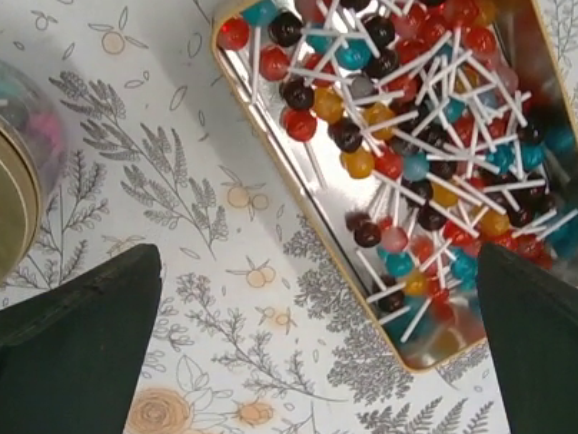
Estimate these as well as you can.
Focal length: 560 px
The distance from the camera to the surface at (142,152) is 26 centimeters.
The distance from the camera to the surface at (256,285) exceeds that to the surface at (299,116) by 5 centimeters.
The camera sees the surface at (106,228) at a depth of 27 centimeters.
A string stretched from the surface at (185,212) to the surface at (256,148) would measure 5 centimeters.
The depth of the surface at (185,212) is 28 centimeters.
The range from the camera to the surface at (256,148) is 27 centimeters.
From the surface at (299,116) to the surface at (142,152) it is 7 centimeters.
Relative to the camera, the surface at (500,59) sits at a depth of 24 centimeters.
